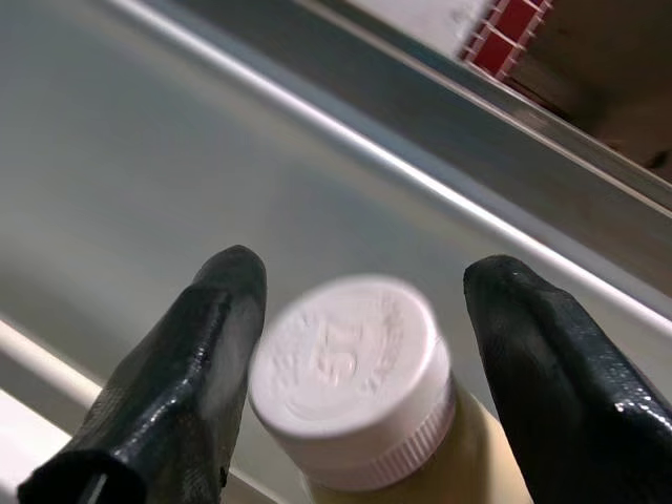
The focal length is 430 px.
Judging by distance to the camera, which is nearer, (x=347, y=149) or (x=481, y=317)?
(x=481, y=317)

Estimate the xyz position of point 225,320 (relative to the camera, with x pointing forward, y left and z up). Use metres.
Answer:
(0.069, 0.018, -0.012)

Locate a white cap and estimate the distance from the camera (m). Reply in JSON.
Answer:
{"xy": [347, 378], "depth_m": 0.075}

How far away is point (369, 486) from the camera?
7.4 cm

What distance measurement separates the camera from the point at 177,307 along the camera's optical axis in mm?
71

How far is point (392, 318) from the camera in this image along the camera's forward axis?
8.2 cm

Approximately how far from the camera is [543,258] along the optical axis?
0.142m

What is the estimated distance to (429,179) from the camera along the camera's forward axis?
0.143 m

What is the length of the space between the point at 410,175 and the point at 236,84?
6.7 centimetres

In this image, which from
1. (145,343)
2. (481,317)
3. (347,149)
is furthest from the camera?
(347,149)

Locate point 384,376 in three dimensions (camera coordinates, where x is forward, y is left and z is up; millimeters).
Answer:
(73, -8, -22)

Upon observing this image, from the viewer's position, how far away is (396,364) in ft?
0.242

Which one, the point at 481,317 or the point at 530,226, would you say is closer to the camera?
the point at 481,317

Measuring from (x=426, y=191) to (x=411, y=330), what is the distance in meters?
0.074

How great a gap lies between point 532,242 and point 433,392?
3.55 inches

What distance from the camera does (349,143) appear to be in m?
0.143

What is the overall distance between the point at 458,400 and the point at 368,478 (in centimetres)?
2.3

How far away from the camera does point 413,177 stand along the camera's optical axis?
0.142 metres
